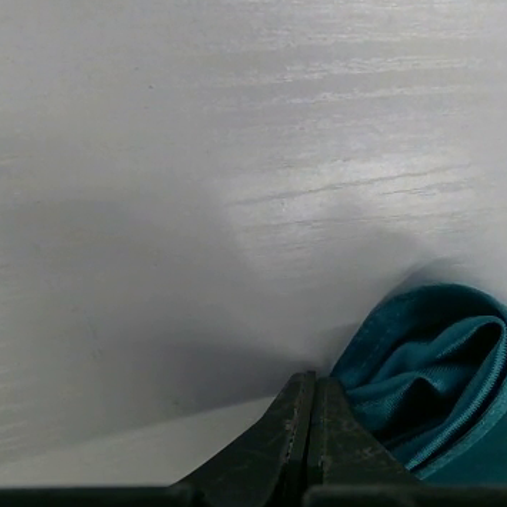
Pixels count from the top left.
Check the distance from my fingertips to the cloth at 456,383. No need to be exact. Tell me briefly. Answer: 37 millimetres in a straight line.
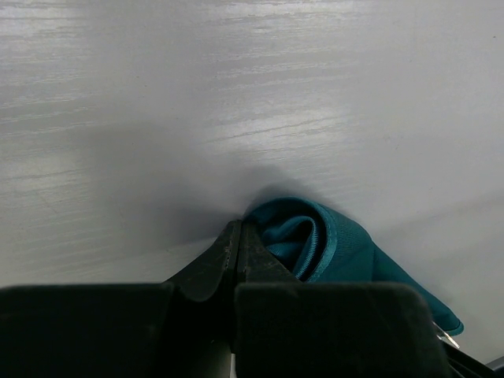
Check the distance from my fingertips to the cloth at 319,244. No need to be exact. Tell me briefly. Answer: 38 millimetres in a straight line.
